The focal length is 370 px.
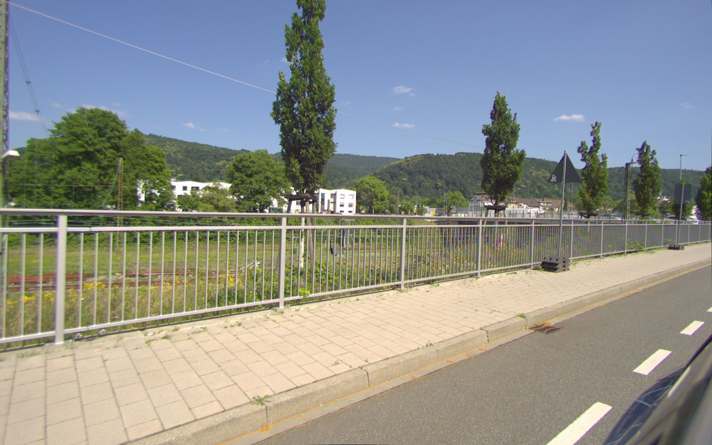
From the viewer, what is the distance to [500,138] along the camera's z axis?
454 inches

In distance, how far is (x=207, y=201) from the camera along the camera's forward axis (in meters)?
79.6

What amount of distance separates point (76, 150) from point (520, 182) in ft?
249

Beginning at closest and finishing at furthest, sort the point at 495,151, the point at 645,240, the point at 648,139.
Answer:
the point at 495,151 < the point at 645,240 < the point at 648,139

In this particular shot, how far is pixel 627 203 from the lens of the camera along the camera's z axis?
4373cm

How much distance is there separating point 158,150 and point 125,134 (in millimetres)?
7437

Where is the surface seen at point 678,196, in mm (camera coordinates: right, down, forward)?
(15207, -979, 17134)

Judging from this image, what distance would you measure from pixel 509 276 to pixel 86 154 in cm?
8349

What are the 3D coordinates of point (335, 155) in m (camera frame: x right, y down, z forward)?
(-0.34, -1.25, 7.62)

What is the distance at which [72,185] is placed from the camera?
6941 cm

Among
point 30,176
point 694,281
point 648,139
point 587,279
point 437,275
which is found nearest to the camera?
point 437,275

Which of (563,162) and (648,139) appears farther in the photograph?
(648,139)

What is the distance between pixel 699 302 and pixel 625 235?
842 cm

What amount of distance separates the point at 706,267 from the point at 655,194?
1041cm

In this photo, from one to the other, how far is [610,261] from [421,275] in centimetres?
710

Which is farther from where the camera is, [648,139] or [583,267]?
[648,139]

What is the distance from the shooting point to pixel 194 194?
77.5m

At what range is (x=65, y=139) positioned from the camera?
65.5 m

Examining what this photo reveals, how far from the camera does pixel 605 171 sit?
15753 mm

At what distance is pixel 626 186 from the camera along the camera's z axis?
43.8m

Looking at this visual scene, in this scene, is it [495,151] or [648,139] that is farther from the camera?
[648,139]

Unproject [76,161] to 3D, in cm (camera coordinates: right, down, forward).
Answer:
(-4954, -976, 6634)

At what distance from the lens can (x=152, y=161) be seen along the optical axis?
7653cm
